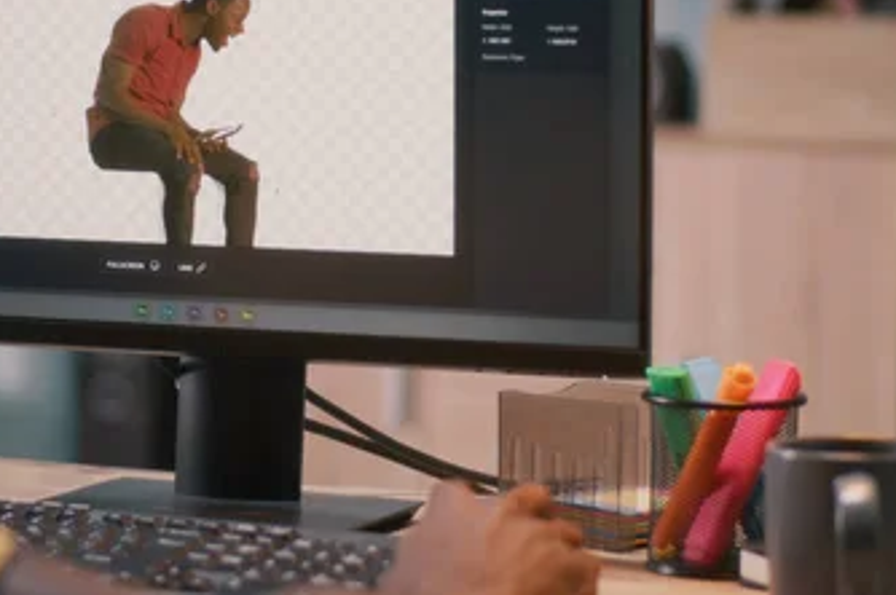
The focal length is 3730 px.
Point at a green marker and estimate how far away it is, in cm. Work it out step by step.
Position in the image: (674, 416)
Edges: (666, 368), (685, 465)
Apparent size = sqrt((685 - 666)^2 + (465 - 368)^2) = 99 px
Actual size: about 5.7 cm
Distance = focal length * actual size / apparent size = 3730 * 5.7 / 99 = 214.8 cm
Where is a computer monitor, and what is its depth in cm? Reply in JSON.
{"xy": [261, 33], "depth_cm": 223.7}
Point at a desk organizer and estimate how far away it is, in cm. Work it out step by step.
Position in the image: (709, 478)
Edges: (680, 574), (736, 403)
Apparent size = sqrt((736 - 680)^2 + (574 - 403)^2) = 180 px
Actual size: about 10.4 cm
Distance = focal length * actual size / apparent size = 3730 * 10.4 / 180 = 215.5 cm
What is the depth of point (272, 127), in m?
2.240
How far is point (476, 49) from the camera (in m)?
2.202
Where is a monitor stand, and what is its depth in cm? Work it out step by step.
Position in the image: (242, 454)
Edges: (60, 497), (417, 502)
Apparent size = sqrt((417 - 60)^2 + (502 - 497)^2) = 357 px
Actual size: about 22.0 cm
Distance = focal length * actual size / apparent size = 3730 * 22.0 / 357 = 229.9 cm
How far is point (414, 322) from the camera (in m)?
2.222
